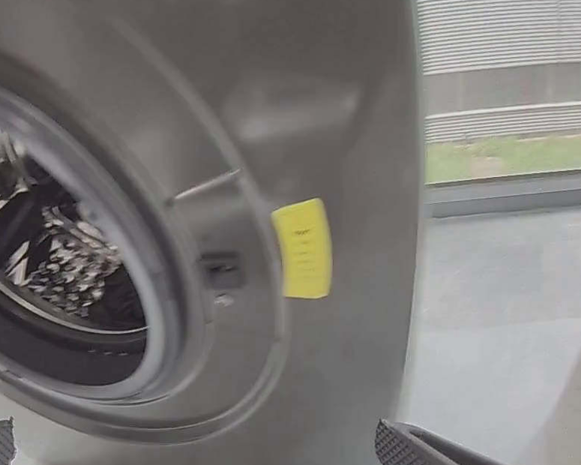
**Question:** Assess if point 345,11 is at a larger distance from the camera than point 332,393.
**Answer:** No

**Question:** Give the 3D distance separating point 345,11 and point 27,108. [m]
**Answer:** Roughly 0.148 meters

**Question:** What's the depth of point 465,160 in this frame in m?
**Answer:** Roughly 0.979 meters

